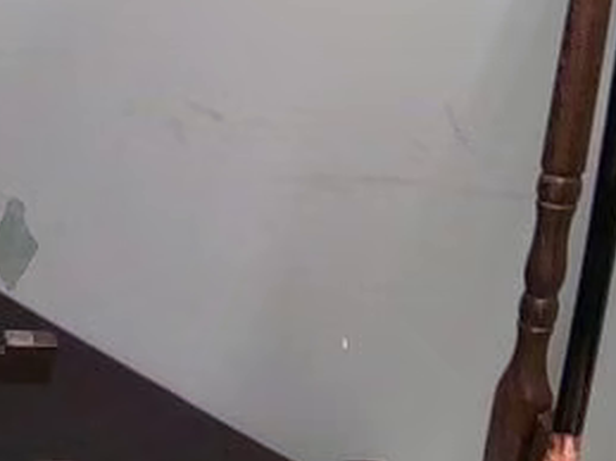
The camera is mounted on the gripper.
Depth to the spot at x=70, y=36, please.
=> 67 cm
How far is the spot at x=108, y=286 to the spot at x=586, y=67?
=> 45 cm
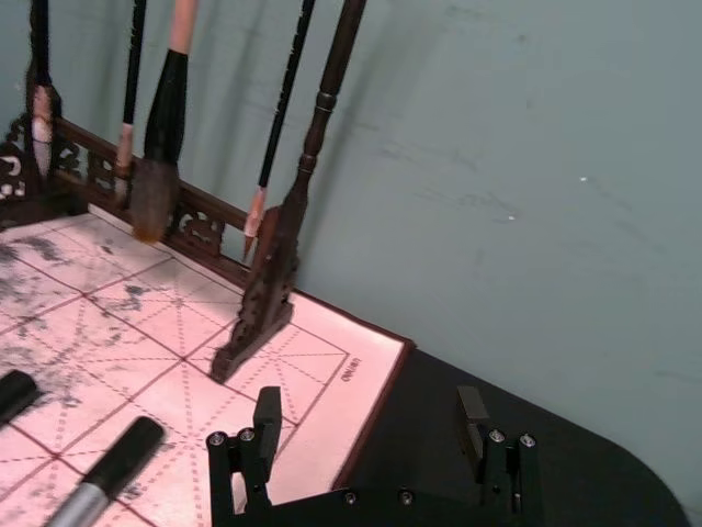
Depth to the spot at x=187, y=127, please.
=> 45 cm
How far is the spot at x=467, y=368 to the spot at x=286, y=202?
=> 26 cm
